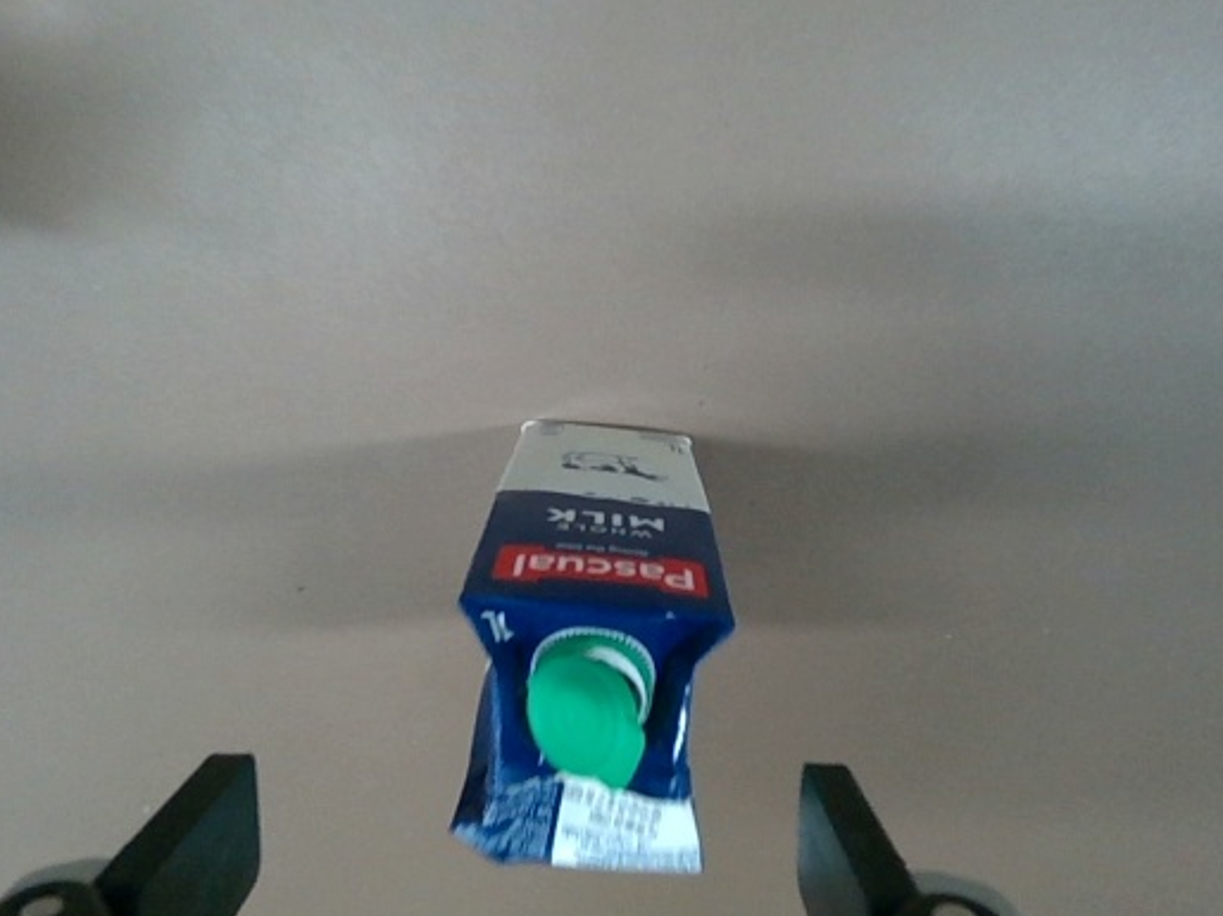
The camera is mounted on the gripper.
How wide do my fingers need to spread to hold the green screw cap?

3 cm.

How far is the green screw cap from me, looking through this camera?
(a) 22 cm (b) 12 cm

a

